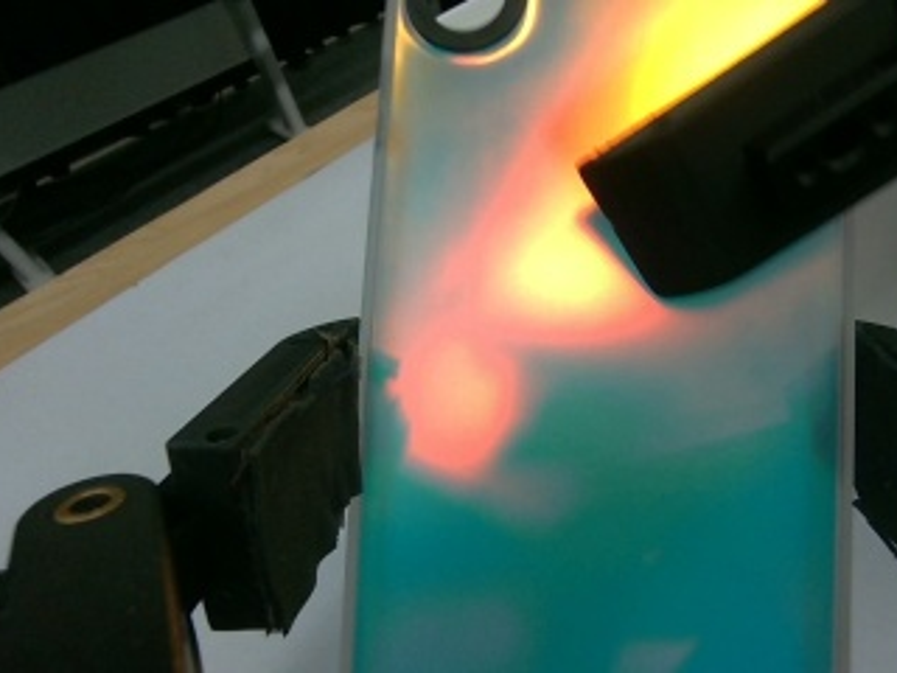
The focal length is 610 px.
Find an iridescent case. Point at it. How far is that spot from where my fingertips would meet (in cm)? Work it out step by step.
Where the fingertips would meet: at (593, 377), depth ≈ 11.4 cm
Iridescent case: at (604, 455), depth ≈ 8.2 cm
Ahead = object depth − fingertip depth = 8.2 − 11.4 = -3.2 cm
Right of the fingertips ≈ -0.1 cm
Down from the fingertips ≈ 0.8 cm
Distance = √(ahead² + right² + down²) = √((-3.2)² + (-0.1)² + 0.8²) = 3.3 cm
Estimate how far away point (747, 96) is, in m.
0.066
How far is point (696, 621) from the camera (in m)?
0.082
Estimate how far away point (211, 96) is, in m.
1.989
